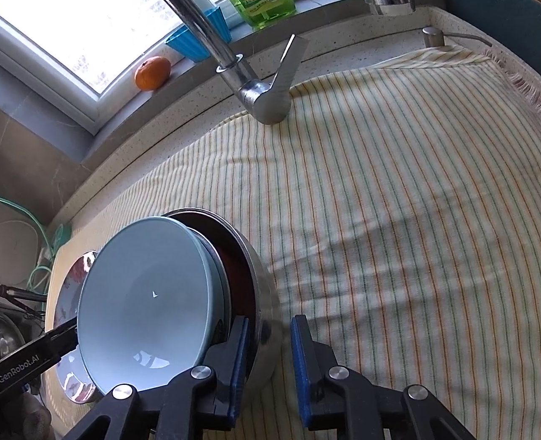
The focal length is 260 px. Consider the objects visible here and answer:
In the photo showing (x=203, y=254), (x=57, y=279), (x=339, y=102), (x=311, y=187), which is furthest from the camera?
(x=57, y=279)

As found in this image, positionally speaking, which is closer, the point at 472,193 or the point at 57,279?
the point at 472,193

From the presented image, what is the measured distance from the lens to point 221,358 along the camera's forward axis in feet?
0.27

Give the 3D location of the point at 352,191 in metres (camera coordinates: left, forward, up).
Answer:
(-0.064, 0.196, 0.023)

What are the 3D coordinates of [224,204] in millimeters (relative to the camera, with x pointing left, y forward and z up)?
(45, 251, 16)

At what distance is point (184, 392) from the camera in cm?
6.0

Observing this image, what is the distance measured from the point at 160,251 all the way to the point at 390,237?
0.15 metres

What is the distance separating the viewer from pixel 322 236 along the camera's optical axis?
0.19 meters

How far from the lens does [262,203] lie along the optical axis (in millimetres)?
231

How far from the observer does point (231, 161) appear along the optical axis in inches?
10.89

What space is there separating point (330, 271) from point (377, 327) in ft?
0.17

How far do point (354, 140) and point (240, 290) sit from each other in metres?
0.17

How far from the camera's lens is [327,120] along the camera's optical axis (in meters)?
0.24

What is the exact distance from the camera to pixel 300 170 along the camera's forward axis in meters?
0.23

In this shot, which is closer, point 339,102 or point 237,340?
point 237,340

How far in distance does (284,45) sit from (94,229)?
18.15 inches

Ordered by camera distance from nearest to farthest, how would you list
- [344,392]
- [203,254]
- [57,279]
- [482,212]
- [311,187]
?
[344,392] → [203,254] → [482,212] → [311,187] → [57,279]

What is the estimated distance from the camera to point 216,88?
41.5 centimetres

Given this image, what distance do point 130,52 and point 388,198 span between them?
604 mm

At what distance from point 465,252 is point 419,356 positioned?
0.246 ft

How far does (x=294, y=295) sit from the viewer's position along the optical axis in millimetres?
181

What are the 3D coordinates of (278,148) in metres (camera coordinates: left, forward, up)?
(-0.008, 0.252, 0.072)
